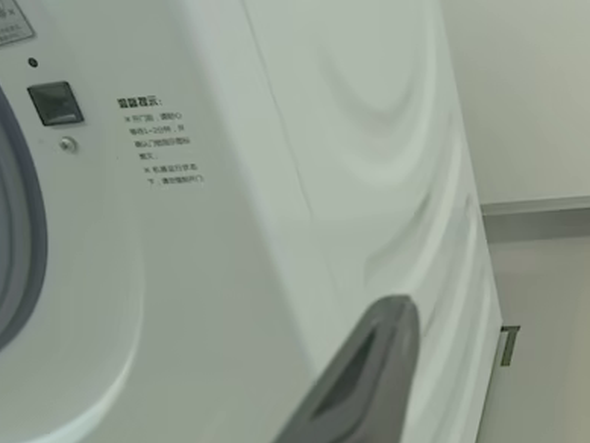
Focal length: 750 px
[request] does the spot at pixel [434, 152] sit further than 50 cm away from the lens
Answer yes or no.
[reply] yes
